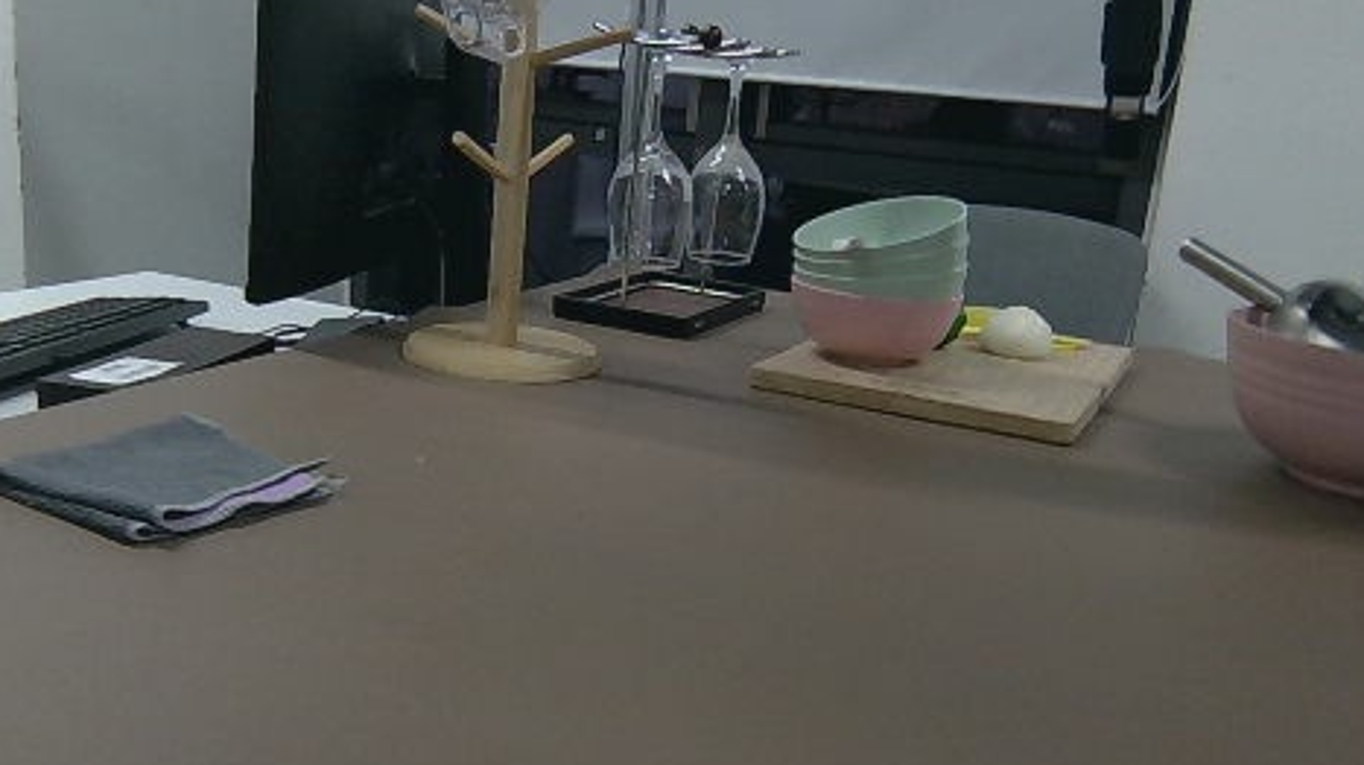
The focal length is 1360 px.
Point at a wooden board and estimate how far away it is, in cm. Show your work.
Location: (1047, 398)
Edge pixels: (754, 385), (1107, 393)
Size in pixels = sqrt((1107 - 754)^2 + (393 - 385)^2) = 353 px
Real size: about 26.5 cm
Distance from the camera = focal length * real size / size in pixels = 1360 * 26.5 / 353 = 102.1 cm
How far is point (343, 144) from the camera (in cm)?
111.5
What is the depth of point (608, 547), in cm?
66.3
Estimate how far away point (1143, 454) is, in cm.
92.4
